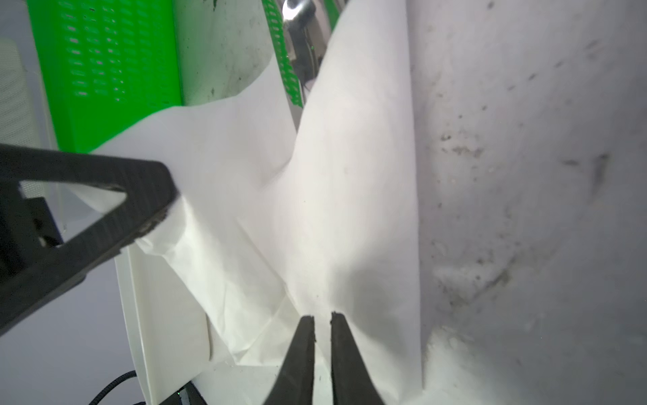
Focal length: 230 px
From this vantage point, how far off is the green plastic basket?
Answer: 7.4 in
